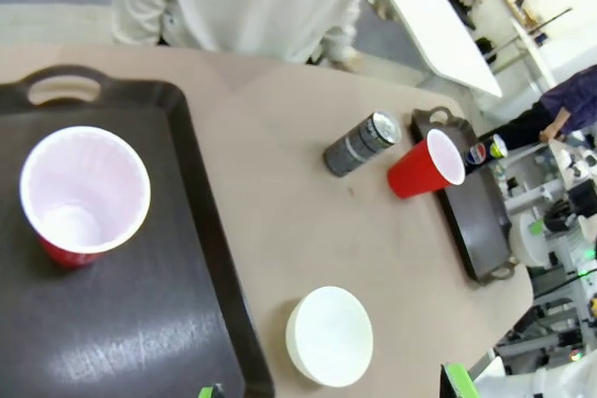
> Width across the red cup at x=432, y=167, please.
I'd say 8.0 cm.
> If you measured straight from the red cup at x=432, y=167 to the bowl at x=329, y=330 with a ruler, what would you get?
That's roughly 30.7 cm.
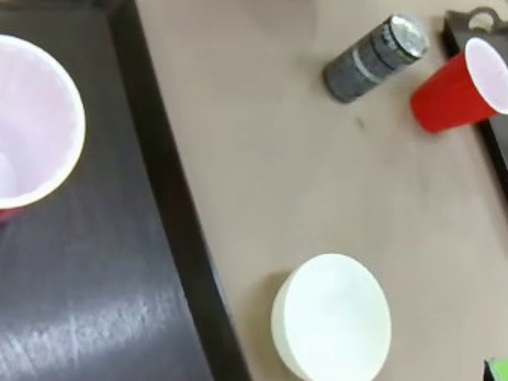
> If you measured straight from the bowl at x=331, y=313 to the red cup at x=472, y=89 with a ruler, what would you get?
That's roughly 30.7 cm.
